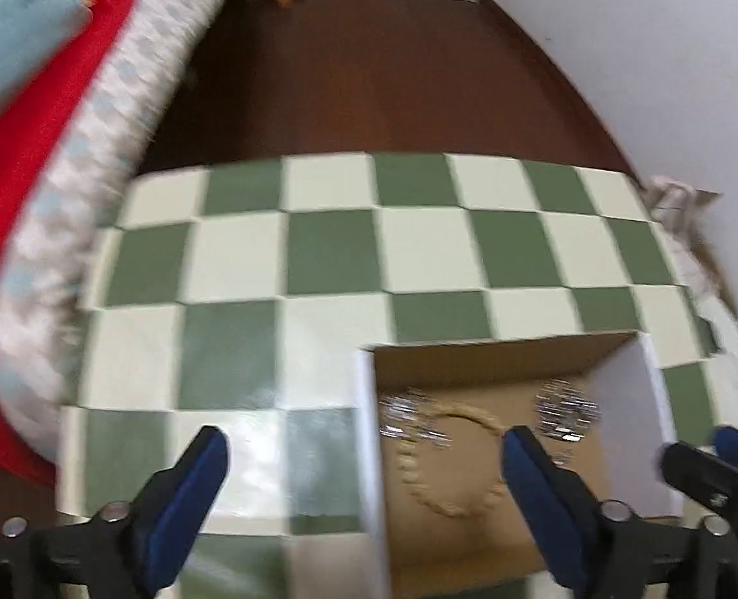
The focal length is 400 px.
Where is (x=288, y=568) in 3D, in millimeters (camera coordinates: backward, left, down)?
(-187, 47, 155)

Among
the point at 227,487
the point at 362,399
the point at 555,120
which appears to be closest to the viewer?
the point at 362,399

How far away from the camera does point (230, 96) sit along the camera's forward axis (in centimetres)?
106.8

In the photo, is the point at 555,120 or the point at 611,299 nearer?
the point at 611,299

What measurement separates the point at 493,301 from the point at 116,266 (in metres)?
0.29

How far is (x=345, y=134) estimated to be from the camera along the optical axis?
0.99 metres

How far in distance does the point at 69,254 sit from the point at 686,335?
1.894ft

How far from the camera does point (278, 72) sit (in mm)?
1147

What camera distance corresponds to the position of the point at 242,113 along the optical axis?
40.38 inches

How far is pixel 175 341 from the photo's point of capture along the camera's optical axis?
24.8 cm

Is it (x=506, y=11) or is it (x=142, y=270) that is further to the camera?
(x=506, y=11)

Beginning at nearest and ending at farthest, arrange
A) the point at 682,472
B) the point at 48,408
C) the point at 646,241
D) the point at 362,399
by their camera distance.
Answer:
the point at 682,472 < the point at 362,399 < the point at 48,408 < the point at 646,241

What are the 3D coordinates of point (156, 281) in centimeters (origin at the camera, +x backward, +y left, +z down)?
(-26.8, 16.0, -1.5)

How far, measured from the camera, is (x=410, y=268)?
0.29 metres

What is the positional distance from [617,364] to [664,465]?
120 mm

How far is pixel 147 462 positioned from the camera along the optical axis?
208 millimetres

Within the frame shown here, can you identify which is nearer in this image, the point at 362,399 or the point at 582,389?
the point at 362,399

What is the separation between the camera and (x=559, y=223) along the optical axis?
1.057 feet

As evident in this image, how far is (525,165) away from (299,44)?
1297 mm

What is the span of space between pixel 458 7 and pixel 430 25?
402mm

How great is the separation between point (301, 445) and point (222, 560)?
0.09m

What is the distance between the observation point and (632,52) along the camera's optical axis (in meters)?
0.80

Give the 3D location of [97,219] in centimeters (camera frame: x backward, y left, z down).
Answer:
(-32.4, 27.2, -8.4)
